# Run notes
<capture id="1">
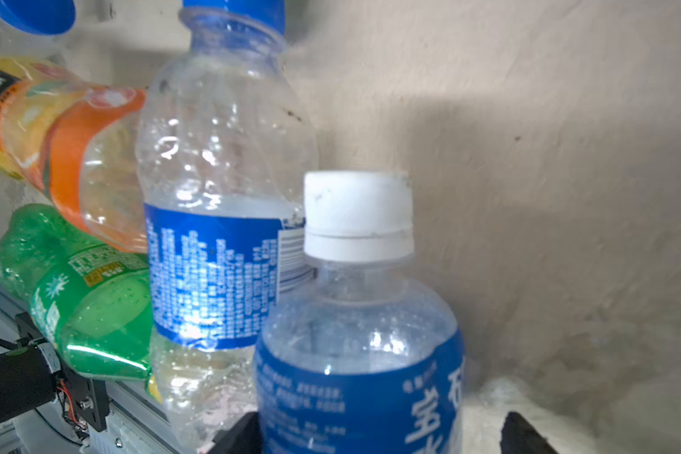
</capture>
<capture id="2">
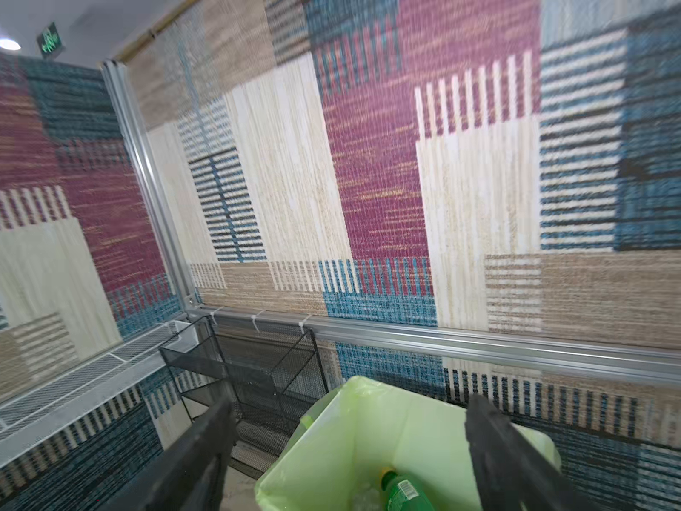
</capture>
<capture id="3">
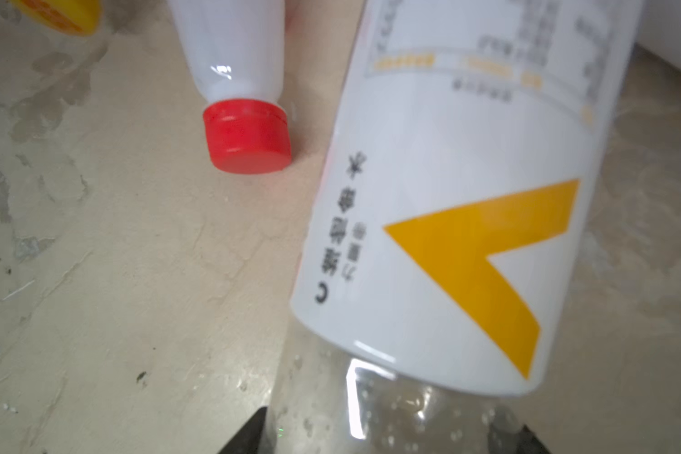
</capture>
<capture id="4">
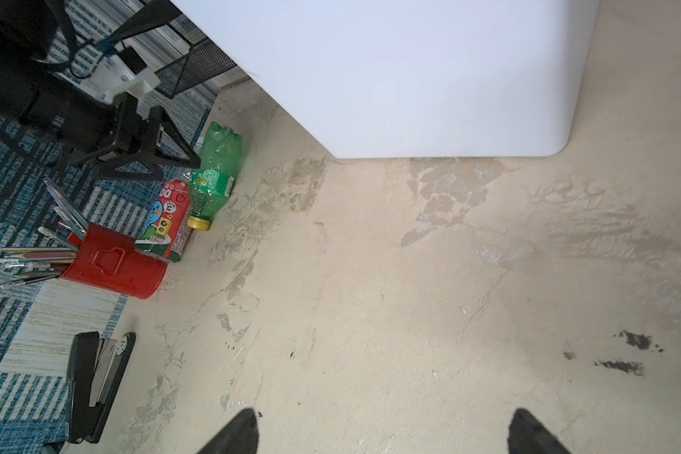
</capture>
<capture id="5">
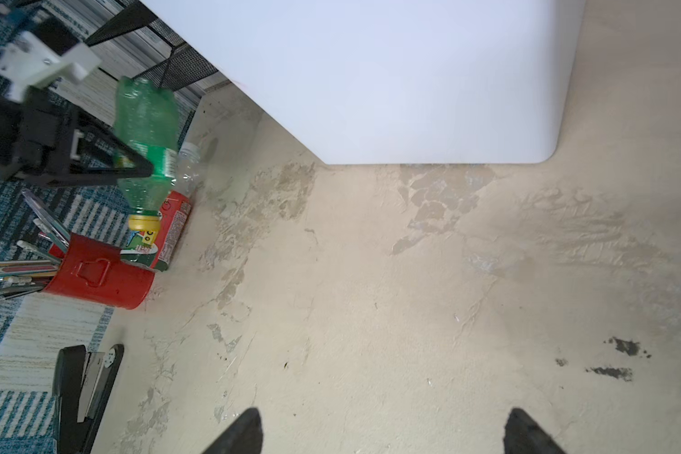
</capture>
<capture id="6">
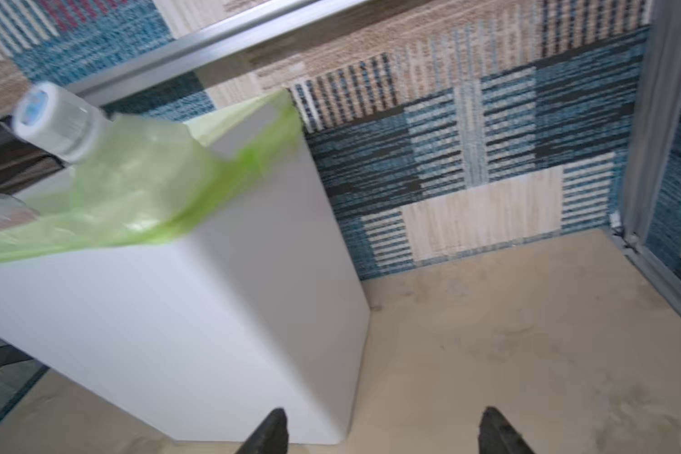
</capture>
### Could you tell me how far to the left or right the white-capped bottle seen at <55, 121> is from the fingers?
Left by 15.6 cm.

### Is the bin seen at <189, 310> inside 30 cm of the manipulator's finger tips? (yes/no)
Yes.

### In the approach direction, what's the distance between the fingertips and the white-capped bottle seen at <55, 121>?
9.2 cm.

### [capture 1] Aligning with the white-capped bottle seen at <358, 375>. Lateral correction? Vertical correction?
Left by 0.6 cm; up by 3.6 cm.

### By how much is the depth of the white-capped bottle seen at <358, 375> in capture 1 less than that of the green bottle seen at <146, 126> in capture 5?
30.3 cm.

